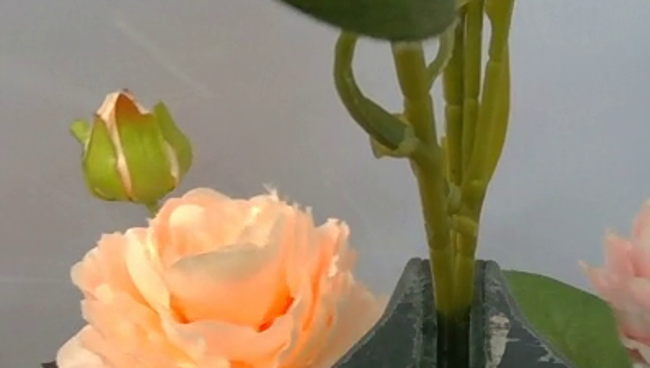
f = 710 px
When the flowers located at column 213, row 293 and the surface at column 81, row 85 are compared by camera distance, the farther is the surface at column 81, row 85.
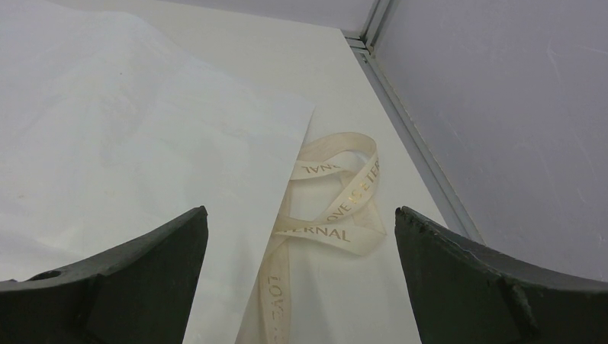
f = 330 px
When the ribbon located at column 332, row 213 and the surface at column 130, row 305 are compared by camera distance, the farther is the ribbon located at column 332, row 213.
